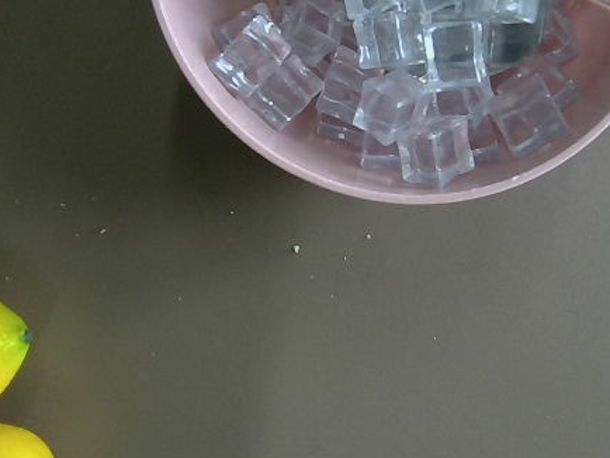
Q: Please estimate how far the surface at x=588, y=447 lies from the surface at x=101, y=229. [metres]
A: Roughly 0.275 metres in a straight line.
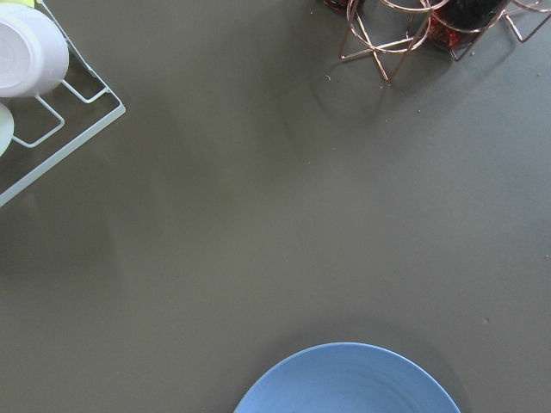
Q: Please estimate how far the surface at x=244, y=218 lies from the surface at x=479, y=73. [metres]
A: Roughly 0.320 metres in a straight line.
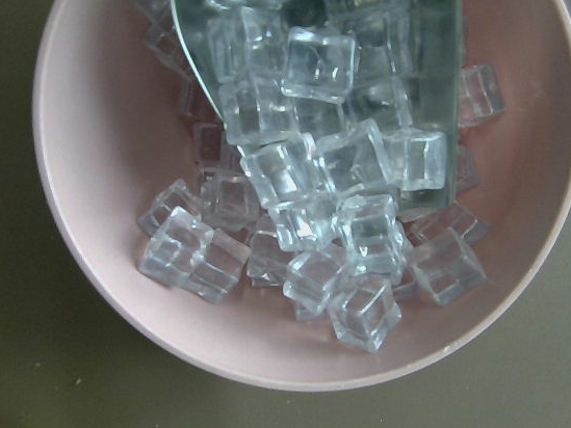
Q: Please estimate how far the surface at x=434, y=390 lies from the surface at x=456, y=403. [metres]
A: Roughly 0.016 metres in a straight line.
